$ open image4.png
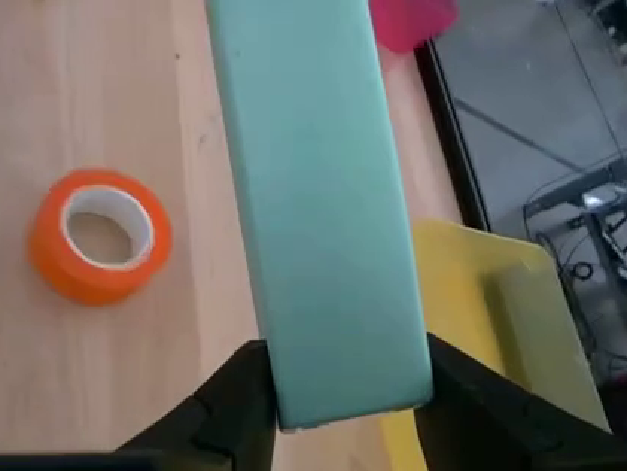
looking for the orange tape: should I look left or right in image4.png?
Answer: Left
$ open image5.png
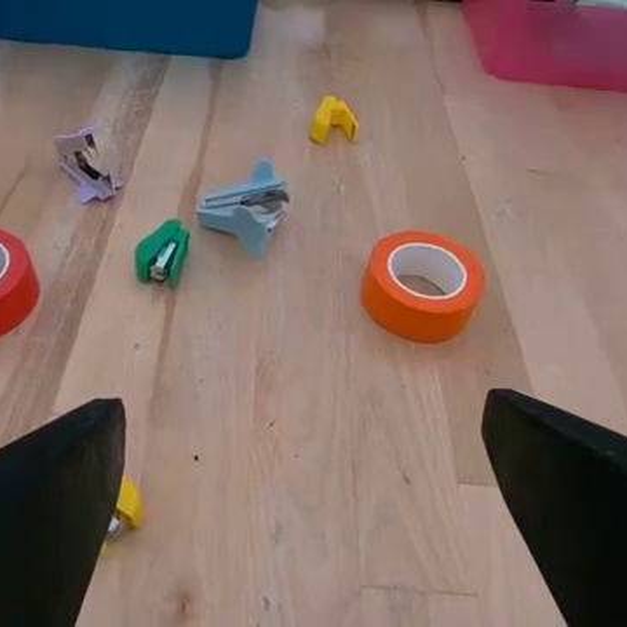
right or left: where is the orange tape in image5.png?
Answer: Right
